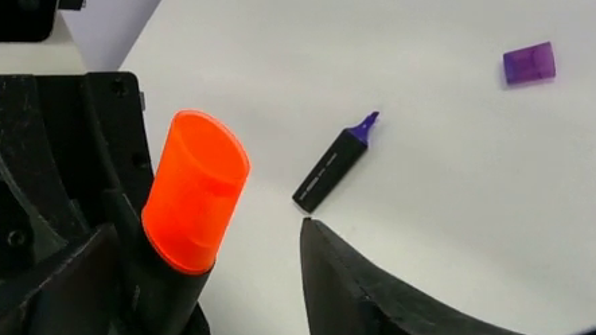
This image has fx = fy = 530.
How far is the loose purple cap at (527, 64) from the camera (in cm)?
38.3
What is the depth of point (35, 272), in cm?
10.5
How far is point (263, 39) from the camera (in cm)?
55.8
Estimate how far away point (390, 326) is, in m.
0.076
